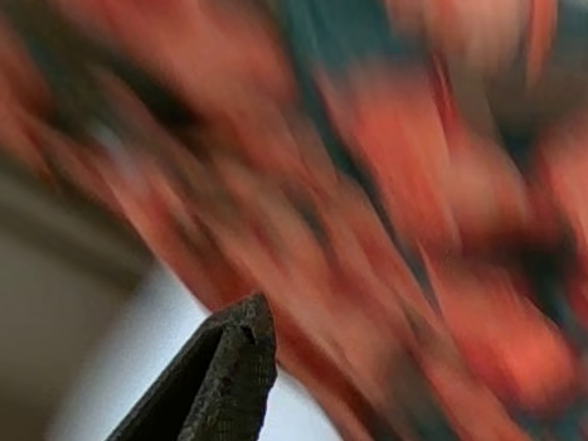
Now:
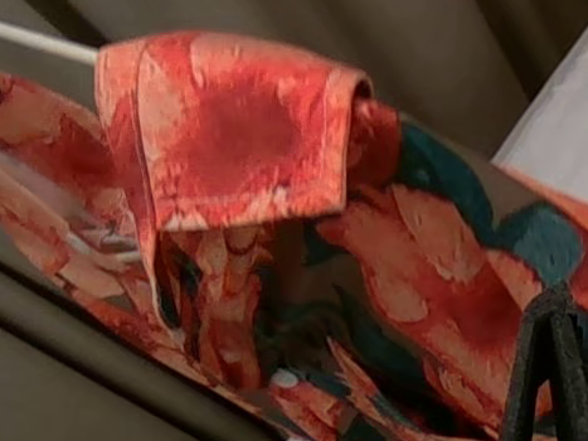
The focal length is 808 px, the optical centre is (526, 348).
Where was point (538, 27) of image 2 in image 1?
out of view
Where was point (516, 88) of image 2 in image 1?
out of view
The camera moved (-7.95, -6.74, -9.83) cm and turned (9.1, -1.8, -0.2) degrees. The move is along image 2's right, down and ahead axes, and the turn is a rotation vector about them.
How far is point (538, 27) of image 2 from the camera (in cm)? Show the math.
Match in image 1: out of view, so can't triangulate
Depth ≈ 191.0 cm
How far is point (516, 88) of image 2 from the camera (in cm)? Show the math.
Match in image 1: out of view, so can't triangulate
Depth ≈ 182.6 cm
